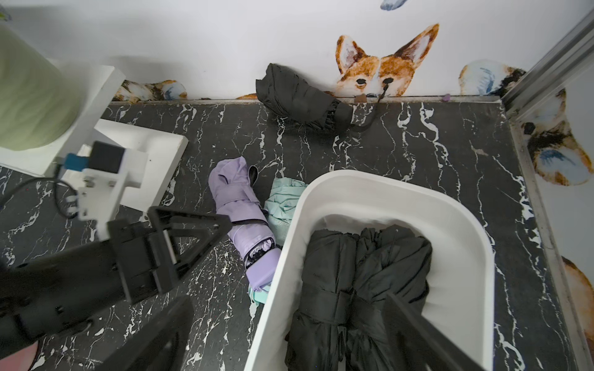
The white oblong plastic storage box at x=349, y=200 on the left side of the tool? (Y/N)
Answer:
N.
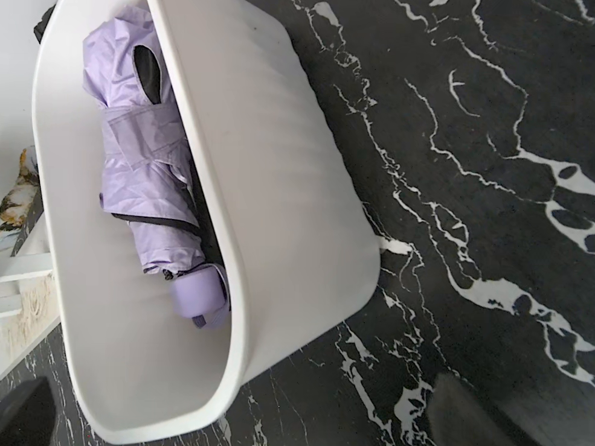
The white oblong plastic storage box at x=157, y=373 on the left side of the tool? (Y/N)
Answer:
Y.
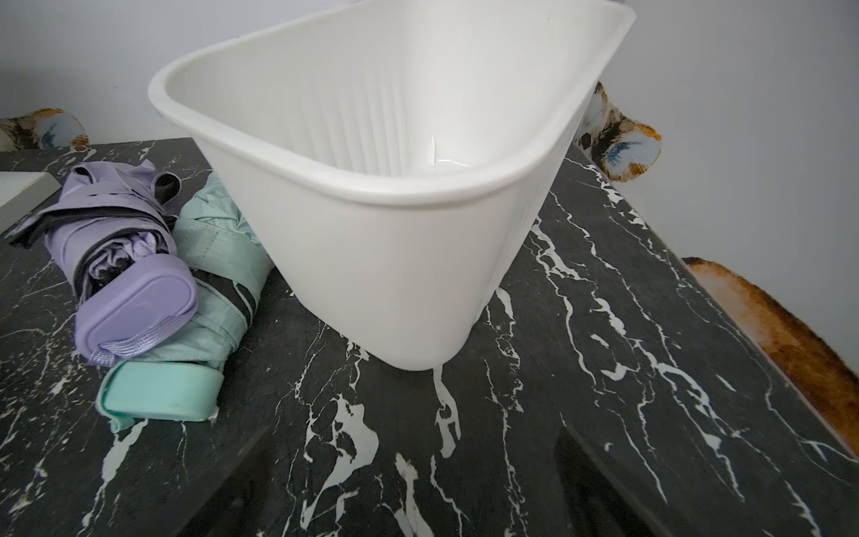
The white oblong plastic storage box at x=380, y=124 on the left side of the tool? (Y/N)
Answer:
Y.
